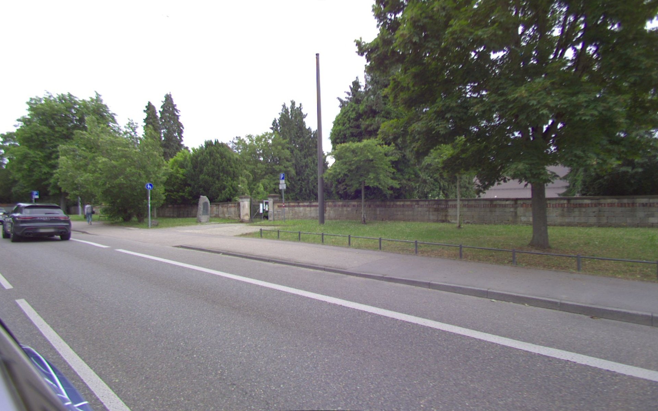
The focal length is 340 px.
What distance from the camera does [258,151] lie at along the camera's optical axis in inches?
2193

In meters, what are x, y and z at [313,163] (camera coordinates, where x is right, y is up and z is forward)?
(-1.92, 7.10, 60.51)

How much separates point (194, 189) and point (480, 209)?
23.9 metres

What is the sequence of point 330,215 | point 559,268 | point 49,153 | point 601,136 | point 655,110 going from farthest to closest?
1. point 49,153
2. point 330,215
3. point 655,110
4. point 601,136
5. point 559,268

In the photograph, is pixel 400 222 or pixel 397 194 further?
pixel 397 194

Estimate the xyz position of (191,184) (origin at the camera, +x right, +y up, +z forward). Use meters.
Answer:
(-11.84, 1.70, 30.60)

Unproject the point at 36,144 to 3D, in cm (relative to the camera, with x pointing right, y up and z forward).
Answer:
(-3895, 785, 4634)

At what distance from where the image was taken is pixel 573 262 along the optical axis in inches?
300

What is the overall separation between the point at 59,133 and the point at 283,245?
171 ft

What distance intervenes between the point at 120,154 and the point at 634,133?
26590 millimetres

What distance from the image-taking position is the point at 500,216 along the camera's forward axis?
16463 millimetres

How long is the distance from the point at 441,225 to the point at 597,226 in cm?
563

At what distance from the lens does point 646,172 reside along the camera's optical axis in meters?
13.3

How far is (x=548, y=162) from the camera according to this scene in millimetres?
7125

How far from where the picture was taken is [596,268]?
21.9 ft

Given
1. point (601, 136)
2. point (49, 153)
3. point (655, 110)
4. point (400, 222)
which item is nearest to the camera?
point (601, 136)

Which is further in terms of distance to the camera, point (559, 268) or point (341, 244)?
point (341, 244)

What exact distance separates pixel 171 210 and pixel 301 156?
29992 mm

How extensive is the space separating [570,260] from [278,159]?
5830 centimetres

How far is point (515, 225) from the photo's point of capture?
1426cm

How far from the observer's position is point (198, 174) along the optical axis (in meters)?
30.2

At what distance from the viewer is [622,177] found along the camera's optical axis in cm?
1366

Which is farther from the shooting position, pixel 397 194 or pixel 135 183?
pixel 135 183
